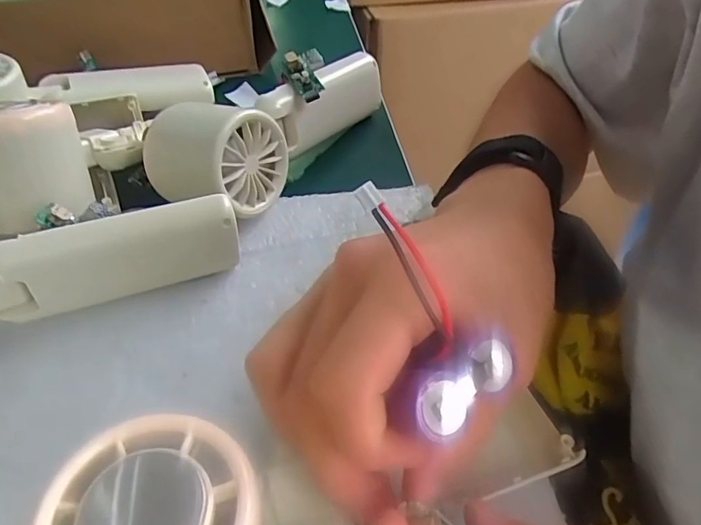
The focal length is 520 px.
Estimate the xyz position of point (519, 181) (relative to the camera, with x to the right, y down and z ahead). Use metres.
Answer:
(0.073, -0.035, 0.225)

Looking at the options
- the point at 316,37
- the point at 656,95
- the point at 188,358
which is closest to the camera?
the point at 188,358

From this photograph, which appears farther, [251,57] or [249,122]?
[251,57]

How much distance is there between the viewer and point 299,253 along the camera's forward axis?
0.267m

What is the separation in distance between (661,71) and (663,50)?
11 mm

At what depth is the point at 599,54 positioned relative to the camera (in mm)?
293

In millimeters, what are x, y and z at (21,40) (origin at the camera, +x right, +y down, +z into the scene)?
(-230, -156, 364)

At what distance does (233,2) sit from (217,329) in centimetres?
25.0

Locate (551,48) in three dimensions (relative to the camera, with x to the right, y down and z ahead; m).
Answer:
(0.127, -0.135, 0.327)

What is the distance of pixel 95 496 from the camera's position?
13.2 cm

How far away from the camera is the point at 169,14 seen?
354mm

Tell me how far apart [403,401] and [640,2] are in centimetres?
24.3

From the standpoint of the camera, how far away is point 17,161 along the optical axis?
236mm

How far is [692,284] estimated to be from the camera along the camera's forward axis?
249 mm

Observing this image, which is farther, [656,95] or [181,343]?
[656,95]

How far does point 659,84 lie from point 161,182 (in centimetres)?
26.9

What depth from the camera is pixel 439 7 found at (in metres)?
0.672

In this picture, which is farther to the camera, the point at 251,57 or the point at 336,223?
the point at 251,57

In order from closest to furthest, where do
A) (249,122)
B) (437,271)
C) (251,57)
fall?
(437,271)
(249,122)
(251,57)

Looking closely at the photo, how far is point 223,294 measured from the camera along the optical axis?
24.9 centimetres

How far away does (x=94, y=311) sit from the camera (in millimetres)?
235

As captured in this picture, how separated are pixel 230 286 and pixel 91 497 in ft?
0.428

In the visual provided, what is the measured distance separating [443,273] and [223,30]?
309 mm
